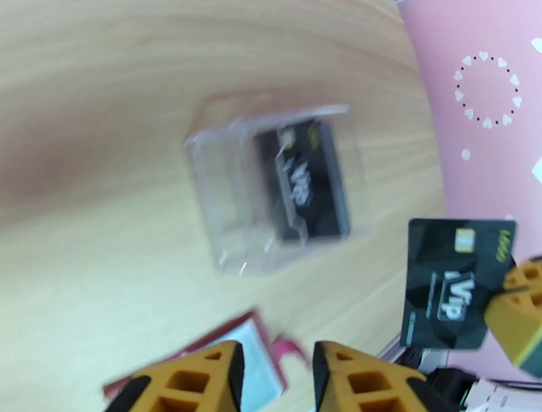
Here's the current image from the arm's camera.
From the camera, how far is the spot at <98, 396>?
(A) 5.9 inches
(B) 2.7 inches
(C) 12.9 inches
A
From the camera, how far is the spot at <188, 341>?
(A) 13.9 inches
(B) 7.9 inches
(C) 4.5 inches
B
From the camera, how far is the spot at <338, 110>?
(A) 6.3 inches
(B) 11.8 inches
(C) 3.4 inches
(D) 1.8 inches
B
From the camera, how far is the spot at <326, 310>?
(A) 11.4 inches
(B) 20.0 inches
A
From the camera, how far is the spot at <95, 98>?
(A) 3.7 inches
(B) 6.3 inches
B
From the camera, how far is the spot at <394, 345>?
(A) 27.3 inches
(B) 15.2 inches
B
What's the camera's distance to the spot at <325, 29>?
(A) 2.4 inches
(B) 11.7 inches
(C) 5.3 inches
B
